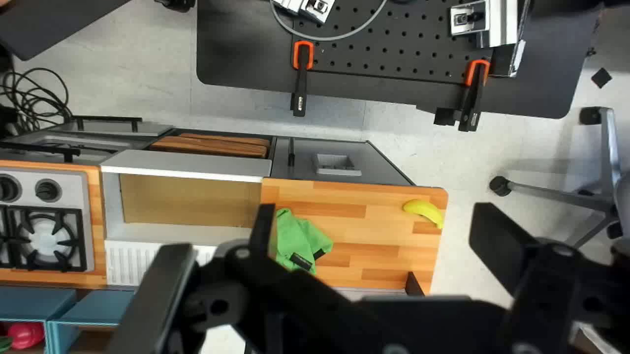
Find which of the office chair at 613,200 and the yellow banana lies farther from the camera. office chair
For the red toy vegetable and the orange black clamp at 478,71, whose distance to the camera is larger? red toy vegetable
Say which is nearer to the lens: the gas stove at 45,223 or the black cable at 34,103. gas stove
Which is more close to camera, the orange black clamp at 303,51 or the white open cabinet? orange black clamp
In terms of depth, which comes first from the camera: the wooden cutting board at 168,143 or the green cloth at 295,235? green cloth
